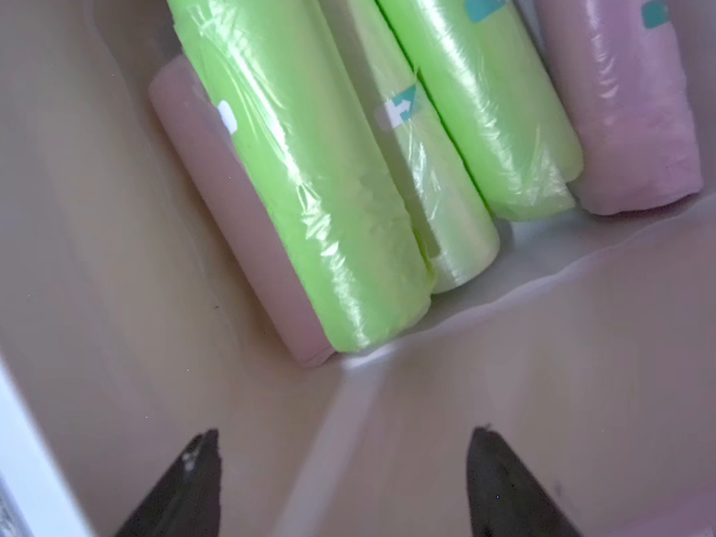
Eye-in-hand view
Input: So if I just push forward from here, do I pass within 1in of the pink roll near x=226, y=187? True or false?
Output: False
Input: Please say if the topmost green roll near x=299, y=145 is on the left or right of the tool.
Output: left
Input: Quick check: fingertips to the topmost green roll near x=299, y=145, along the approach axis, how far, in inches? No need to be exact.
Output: 3
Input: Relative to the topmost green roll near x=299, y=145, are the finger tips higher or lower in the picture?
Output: Lower
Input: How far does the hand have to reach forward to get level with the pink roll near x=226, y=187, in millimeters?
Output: 104
